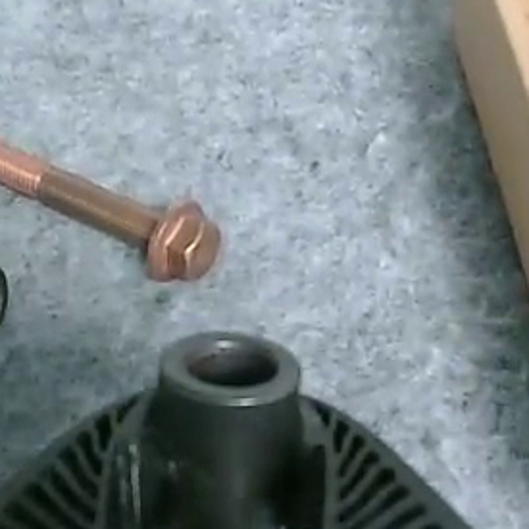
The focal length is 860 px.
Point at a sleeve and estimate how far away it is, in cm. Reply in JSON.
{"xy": [214, 512], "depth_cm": 11.1}
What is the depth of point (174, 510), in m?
0.112
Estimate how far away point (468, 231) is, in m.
0.210
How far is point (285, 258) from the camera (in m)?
0.208
